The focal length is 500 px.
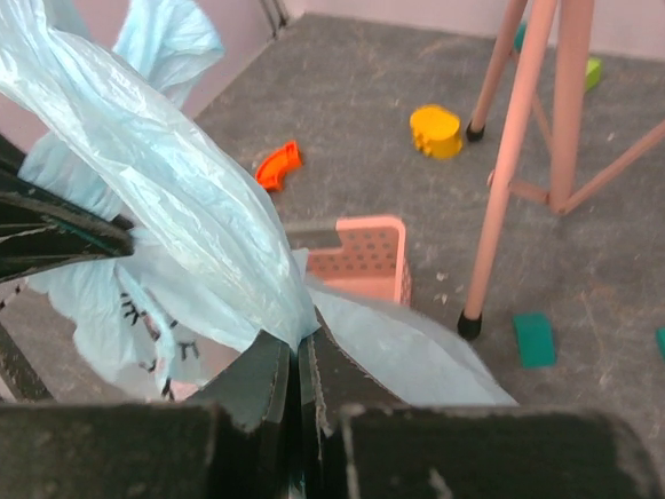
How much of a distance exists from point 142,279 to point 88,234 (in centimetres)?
3.4

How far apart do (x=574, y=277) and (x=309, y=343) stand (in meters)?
0.405

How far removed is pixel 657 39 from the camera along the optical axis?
555mm

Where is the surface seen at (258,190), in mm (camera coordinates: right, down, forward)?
(-17, -13, 110)

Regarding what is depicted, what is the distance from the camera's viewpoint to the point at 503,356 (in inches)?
16.80

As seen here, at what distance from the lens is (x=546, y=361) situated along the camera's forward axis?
411 millimetres

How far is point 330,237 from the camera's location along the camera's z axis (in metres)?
0.466

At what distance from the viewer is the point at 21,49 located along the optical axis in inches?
4.12

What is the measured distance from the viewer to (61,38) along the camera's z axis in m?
0.107

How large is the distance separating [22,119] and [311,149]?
0.410m

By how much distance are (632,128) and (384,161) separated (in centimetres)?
25.7

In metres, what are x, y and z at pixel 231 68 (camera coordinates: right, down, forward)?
(-0.184, -0.330, 0.893)

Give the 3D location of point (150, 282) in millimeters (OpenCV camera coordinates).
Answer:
(-88, 16, 233)

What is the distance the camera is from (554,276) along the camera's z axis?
0.455m

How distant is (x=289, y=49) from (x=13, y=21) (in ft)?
2.500

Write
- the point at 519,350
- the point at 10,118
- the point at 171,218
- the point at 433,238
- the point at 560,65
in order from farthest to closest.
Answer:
the point at 10,118, the point at 433,238, the point at 519,350, the point at 560,65, the point at 171,218

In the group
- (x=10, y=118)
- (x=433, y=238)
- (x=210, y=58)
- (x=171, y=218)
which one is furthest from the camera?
(x=10, y=118)

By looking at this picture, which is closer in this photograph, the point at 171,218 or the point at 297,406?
the point at 297,406

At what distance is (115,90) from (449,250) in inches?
16.93

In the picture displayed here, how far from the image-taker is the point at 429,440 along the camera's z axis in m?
0.033

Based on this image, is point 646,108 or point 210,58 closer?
point 210,58

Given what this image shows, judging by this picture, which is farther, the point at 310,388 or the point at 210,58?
the point at 210,58

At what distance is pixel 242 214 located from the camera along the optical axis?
0.108 metres
